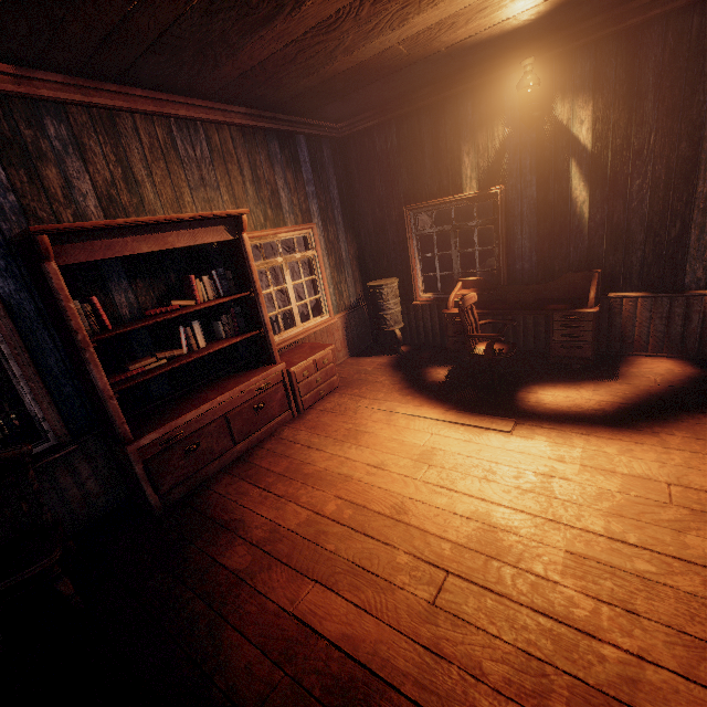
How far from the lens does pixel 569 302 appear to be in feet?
15.5

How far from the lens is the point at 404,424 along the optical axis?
13.8 ft

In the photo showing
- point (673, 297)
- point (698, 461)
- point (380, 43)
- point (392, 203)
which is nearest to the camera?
point (698, 461)

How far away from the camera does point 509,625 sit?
2.02m

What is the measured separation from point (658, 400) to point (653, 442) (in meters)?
0.85

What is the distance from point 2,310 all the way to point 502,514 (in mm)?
4325

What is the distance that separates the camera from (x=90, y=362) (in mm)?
2967

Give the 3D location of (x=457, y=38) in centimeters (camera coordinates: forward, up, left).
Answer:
(375, 334, -111)

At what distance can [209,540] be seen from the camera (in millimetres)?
3018

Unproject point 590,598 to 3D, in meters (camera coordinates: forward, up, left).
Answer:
(2.08, -1.44, -1.40)

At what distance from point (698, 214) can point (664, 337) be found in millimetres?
1474

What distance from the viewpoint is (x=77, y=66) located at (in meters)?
3.02

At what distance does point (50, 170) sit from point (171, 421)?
2.48 meters

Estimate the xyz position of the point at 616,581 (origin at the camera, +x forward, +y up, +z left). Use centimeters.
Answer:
(214, -138, -160)

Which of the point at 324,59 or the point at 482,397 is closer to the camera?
the point at 324,59

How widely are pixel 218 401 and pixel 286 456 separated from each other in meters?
0.98

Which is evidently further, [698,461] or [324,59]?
[324,59]

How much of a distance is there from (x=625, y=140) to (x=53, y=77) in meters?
5.86

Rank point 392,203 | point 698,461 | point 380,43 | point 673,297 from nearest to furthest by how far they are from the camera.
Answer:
point 698,461 < point 380,43 < point 673,297 < point 392,203

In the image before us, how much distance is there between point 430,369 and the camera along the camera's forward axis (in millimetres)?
5559

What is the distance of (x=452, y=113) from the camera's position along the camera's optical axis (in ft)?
16.5

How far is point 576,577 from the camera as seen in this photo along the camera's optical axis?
2209mm

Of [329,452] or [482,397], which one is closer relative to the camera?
[329,452]
